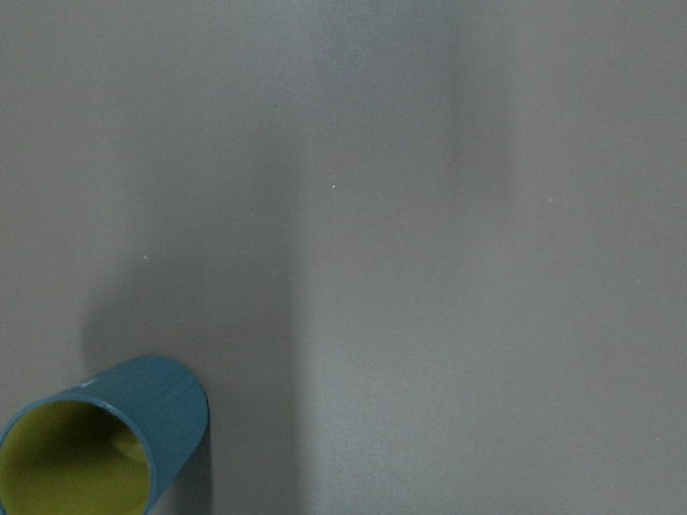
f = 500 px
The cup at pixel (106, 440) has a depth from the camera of 0.334m.
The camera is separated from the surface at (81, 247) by 0.336m.
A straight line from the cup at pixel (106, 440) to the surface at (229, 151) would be 0.211m long.
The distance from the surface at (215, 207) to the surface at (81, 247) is 0.096m.
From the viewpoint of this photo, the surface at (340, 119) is 0.325m away.
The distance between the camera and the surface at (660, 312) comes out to 0.323m.
